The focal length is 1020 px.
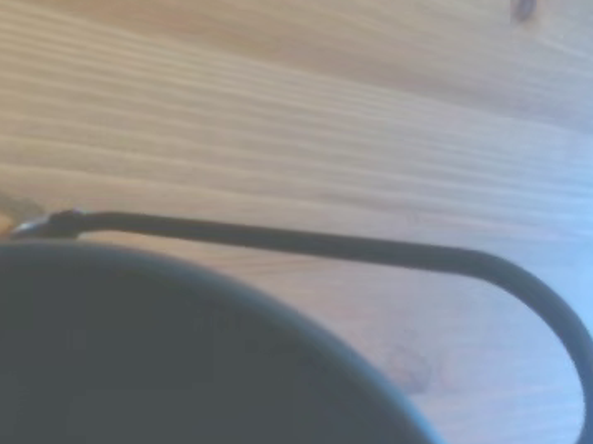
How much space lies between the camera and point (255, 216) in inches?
11.83

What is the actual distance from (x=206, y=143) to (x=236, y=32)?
3.6cm

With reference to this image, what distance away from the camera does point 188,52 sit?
28.4cm

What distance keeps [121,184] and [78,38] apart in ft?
0.128

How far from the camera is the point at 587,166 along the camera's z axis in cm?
44.1

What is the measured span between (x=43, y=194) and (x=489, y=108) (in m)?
0.198

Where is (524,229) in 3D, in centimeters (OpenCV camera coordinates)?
(9.0, 0.3, 40.3)

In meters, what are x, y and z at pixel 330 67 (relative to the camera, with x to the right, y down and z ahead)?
(0.011, -0.050, 0.326)

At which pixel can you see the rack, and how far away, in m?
(547, 313), 0.164 m

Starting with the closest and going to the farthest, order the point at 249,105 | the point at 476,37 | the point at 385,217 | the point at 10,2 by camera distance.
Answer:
the point at 10,2 < the point at 249,105 < the point at 385,217 < the point at 476,37

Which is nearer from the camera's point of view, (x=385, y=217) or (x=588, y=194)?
(x=385, y=217)

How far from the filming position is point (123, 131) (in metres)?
0.267

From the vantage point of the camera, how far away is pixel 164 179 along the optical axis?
276 mm

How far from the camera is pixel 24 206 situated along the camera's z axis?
24.6 centimetres

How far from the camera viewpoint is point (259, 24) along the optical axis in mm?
304

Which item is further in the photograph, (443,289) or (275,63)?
(443,289)

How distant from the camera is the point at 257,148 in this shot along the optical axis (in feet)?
0.989

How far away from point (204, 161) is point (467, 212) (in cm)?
12.7
